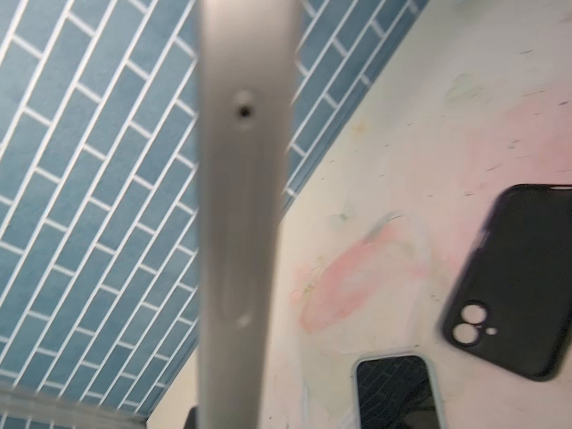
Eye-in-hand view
1. Give me the range from the camera to pixel 30,400. Use millimetres. Format: JSON
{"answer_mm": 462}
2. Pixel 67,332 is how far from the camera (millimetres)? Format: JSON
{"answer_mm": 467}
3. Need depth of pixel 426,49 from the camera. Use millimetres. Format: JSON
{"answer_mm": 527}
4. At what distance from the camera does pixel 415,97 appear (millimetres)? Format: JSON
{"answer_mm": 495}
